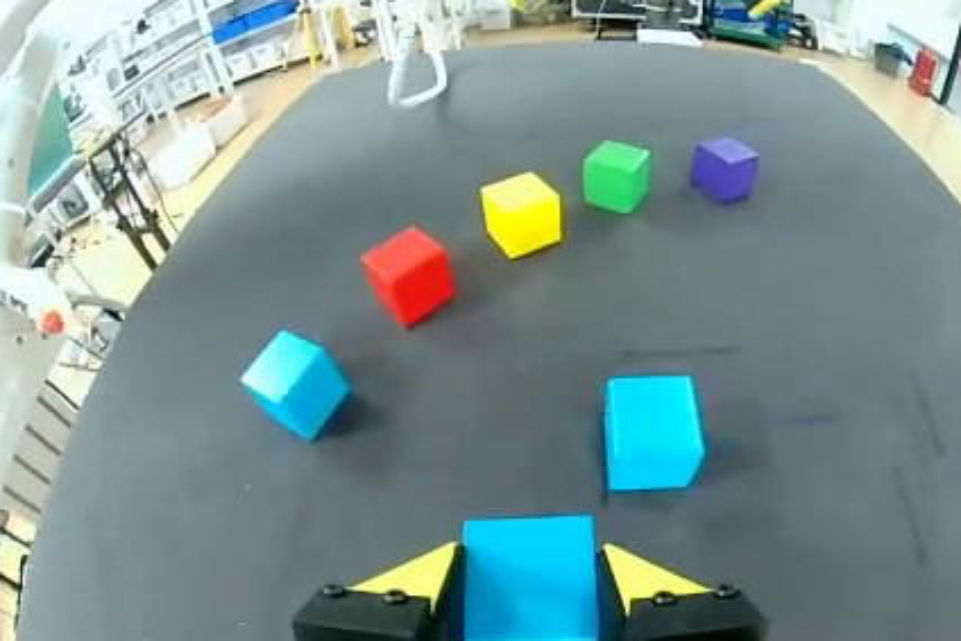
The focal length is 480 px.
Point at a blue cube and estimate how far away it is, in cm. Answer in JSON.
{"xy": [651, 411], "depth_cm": 15.6}
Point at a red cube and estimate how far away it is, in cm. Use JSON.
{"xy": [409, 270], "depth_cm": 20.3}
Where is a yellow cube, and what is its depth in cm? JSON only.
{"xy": [520, 207], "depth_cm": 22.6}
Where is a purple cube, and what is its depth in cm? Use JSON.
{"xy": [726, 166], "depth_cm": 25.2}
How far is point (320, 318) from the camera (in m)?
0.231
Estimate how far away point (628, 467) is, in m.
0.155
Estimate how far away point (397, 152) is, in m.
0.330
